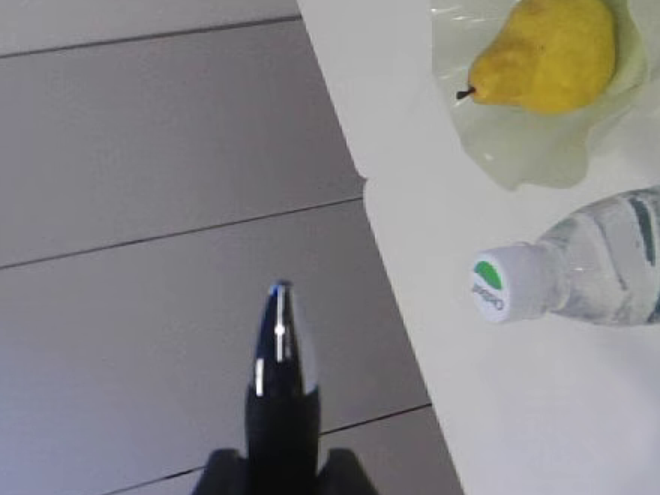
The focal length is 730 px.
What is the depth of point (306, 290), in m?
1.38
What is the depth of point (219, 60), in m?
1.52
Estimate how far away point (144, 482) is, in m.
1.21
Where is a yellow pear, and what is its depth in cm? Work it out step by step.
Position in the image: (545, 48)
Endpoints: (483, 50), (617, 50)
Span in pixels = 617 - 483 = 134 px
Physical span: about 7.6 cm
Distance from the camera = focal length * physical span / span in pixels = 730 * 7.6 / 134 = 41.4 cm
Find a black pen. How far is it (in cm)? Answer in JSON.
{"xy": [282, 362], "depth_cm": 10.7}
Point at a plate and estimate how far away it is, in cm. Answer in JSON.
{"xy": [525, 143], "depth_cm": 49.7}
